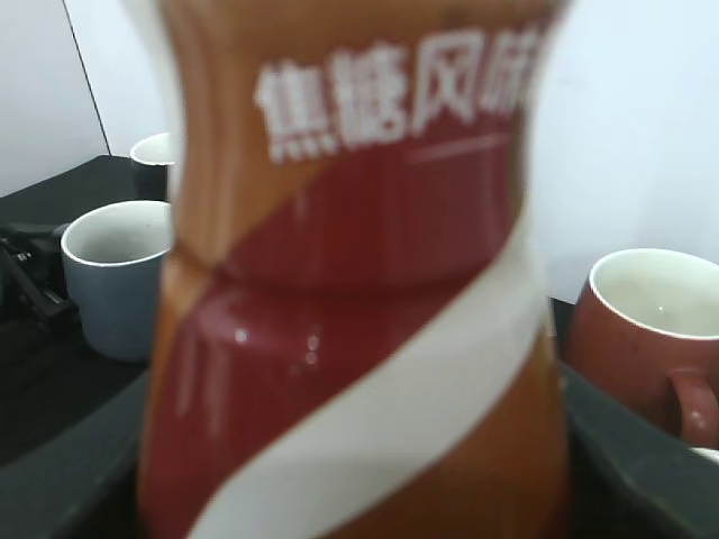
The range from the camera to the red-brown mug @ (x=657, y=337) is 10in.
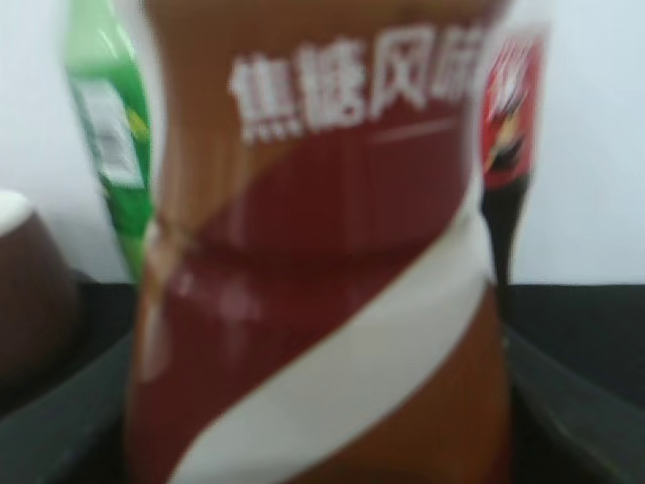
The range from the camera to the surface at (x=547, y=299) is 11in.
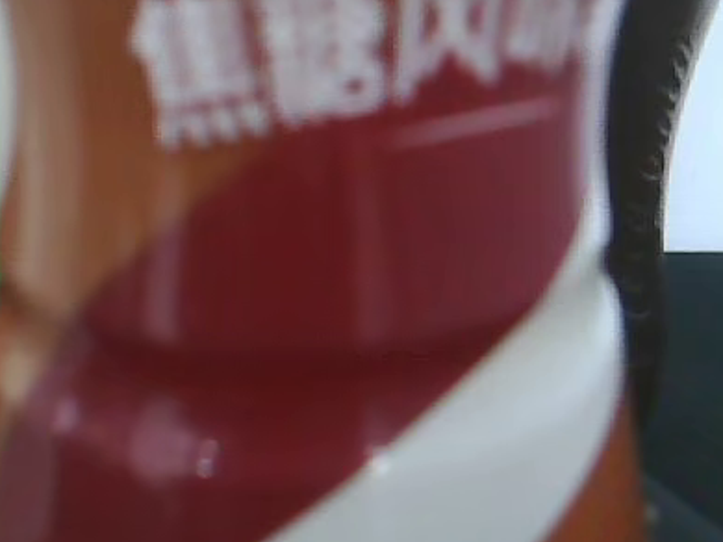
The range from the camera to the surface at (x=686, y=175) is 11in.
